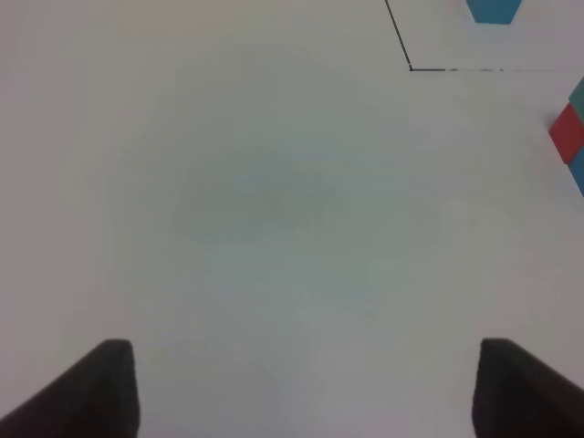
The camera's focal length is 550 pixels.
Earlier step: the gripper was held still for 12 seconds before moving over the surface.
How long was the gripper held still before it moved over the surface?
It was held still for 12 seconds.
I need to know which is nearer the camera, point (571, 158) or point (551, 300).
point (551, 300)
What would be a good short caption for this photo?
Gripper above a mostly empty pale surface
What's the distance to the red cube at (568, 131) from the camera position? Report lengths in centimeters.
48 centimeters
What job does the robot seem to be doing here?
Possibly picking up or arranging coloured blocks
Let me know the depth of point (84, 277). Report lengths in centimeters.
38 centimeters
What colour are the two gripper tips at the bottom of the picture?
The two gripper tips are black.
